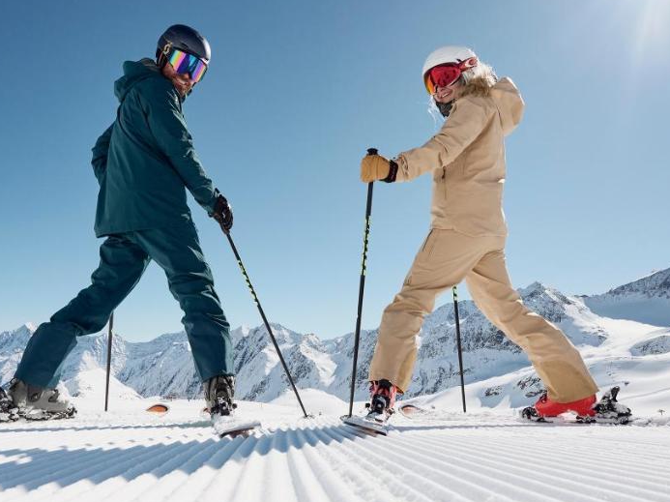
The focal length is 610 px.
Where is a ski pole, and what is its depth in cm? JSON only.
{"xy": [361, 296], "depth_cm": 285.6}
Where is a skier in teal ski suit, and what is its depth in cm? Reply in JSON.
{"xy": [144, 225], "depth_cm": 245.2}
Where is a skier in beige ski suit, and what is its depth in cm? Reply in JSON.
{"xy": [468, 237], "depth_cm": 249.2}
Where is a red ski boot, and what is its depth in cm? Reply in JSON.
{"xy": [581, 409], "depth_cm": 256.3}
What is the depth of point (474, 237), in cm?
249.5
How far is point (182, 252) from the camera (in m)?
2.433
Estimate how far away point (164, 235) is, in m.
2.448
